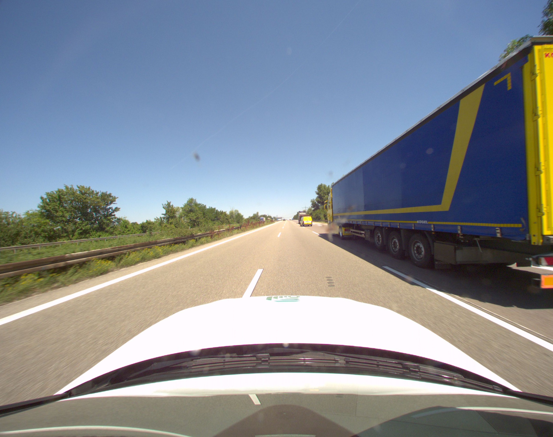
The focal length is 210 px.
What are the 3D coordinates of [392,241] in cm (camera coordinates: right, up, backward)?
(404, -86, -747)

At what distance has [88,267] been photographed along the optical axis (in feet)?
21.0

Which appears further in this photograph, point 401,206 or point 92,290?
point 401,206

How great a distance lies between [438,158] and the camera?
4.99m

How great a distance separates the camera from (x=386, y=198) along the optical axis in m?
7.63

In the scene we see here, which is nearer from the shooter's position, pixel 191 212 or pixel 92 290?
pixel 92 290

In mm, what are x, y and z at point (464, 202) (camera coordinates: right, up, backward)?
(3825, 312, -4308)

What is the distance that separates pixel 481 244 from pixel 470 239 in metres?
0.21

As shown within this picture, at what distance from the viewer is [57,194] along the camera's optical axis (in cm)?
2718

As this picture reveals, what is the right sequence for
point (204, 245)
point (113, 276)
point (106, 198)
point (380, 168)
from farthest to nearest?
point (106, 198) → point (204, 245) → point (380, 168) → point (113, 276)

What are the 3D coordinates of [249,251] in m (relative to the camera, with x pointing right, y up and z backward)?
(-1.51, -1.64, -10.12)

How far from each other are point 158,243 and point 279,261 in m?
6.46

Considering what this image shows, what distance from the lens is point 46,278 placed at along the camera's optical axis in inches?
205

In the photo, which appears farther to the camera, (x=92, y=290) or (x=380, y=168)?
(x=380, y=168)

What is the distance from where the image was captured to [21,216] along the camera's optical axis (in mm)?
23660

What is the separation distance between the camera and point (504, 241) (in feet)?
12.5

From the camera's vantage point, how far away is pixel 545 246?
3.42 m

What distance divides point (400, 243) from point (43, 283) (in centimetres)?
1015

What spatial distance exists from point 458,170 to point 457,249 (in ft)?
5.60

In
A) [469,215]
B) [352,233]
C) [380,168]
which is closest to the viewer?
[469,215]

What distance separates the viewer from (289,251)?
9391mm

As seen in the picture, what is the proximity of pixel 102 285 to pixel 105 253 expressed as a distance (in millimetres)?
2433

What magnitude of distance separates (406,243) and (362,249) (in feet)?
9.03
